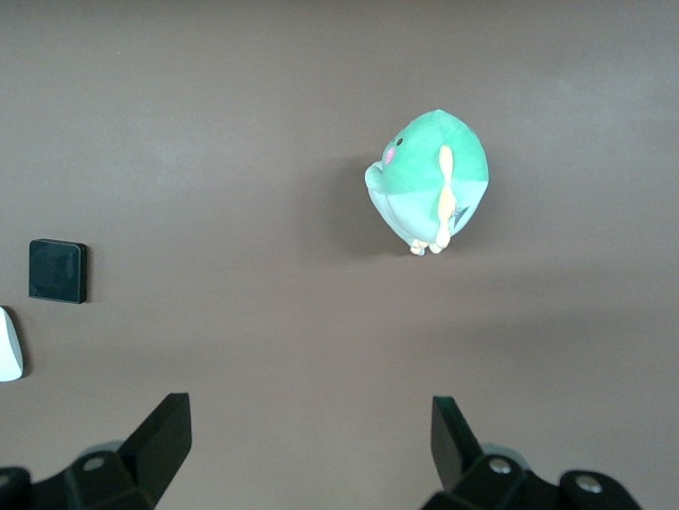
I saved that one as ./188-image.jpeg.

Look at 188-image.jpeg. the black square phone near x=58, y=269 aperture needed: 0.078 m.
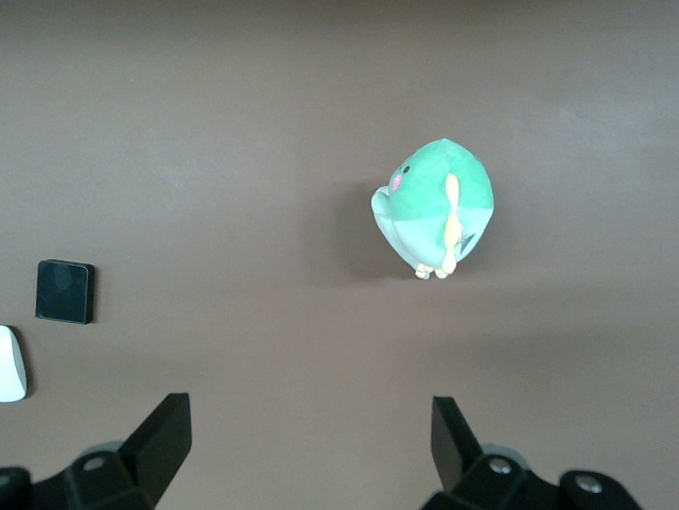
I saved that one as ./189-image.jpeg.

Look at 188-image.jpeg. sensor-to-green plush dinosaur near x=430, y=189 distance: 0.380 m.
